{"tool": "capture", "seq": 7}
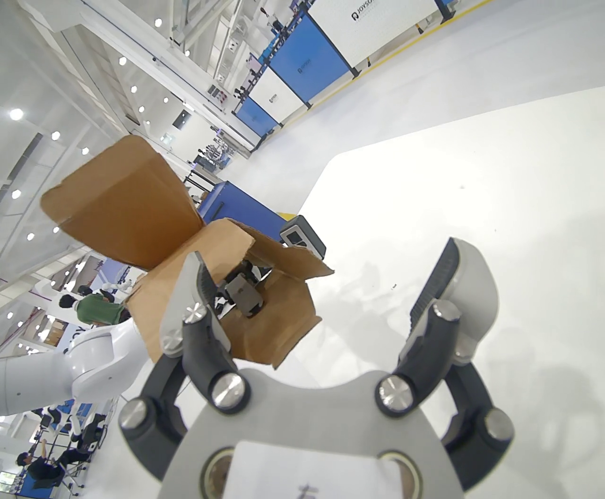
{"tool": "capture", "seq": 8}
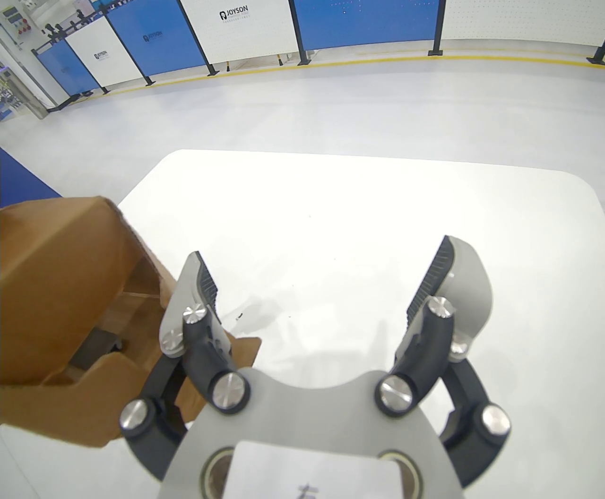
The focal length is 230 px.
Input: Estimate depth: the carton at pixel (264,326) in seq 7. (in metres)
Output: 0.19
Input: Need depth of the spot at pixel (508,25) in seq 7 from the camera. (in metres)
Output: 1.63
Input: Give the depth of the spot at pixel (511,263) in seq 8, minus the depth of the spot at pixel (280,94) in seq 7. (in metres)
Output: -4.41
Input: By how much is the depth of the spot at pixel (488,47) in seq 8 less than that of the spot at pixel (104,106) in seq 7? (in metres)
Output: 2.45
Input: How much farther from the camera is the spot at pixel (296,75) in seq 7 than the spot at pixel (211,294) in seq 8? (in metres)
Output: 4.11
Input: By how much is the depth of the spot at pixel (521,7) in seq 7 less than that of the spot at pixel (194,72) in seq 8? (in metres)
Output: 1.97
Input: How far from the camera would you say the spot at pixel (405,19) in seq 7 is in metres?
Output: 2.66
